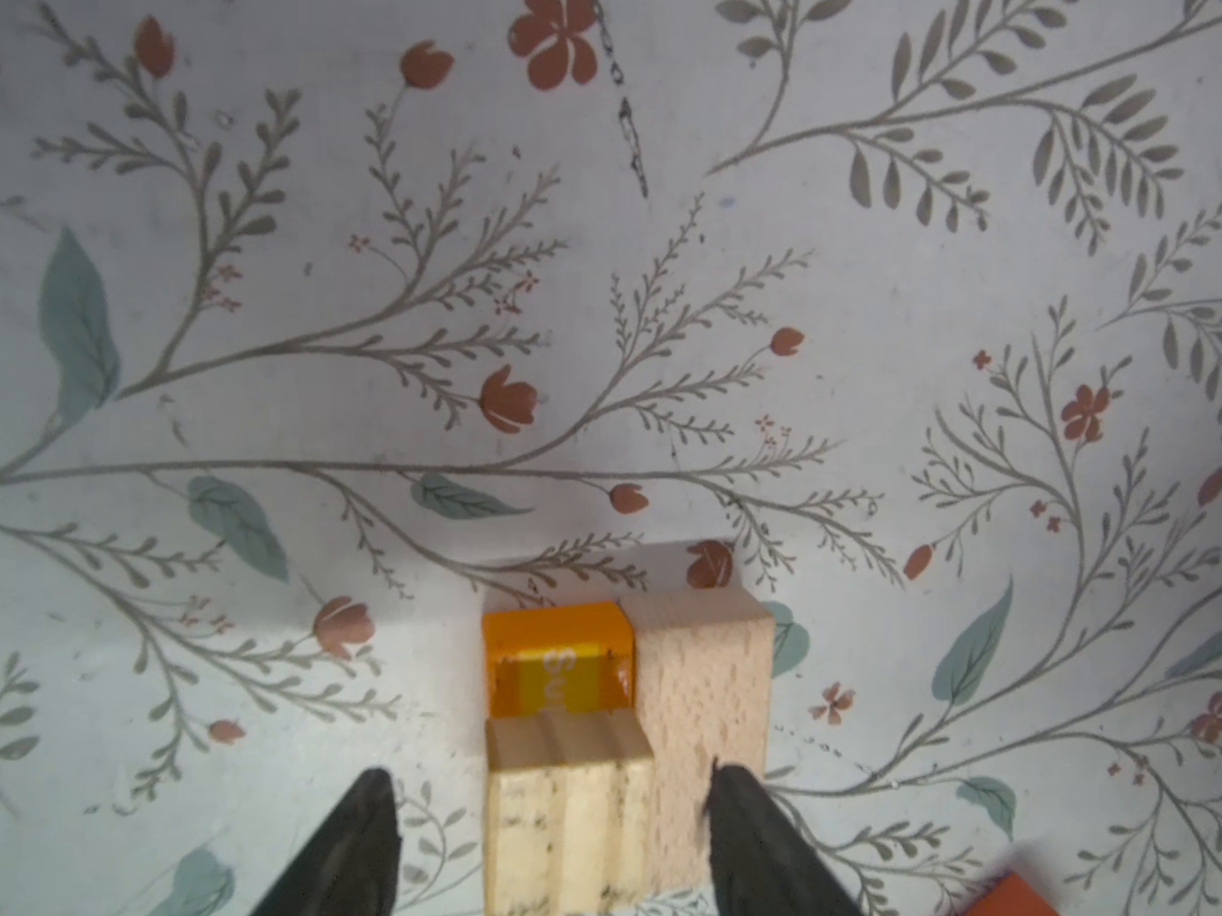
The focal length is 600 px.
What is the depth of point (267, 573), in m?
0.12
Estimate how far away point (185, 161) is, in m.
0.10
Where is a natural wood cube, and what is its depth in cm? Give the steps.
Pixel: (571, 770)
Edge pixels: (485, 816), (650, 816)
Size in the image = 650 - 485 = 165 px
Physical size ≈ 3.0 cm
Distance = focal length × physical size / size in the image = 600 × 3.0 / 165 = 10.9 cm
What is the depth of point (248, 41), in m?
0.10
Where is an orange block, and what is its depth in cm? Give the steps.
Pixel: (559, 653)
Edge pixels: (487, 665), (634, 654)
Size in the image = √((634 - 487)² + (665 - 654)²) = 147 px
Physical size ≈ 2.9 cm
Distance = focal length × physical size / size in the image = 600 × 2.9 / 147 = 11.8 cm
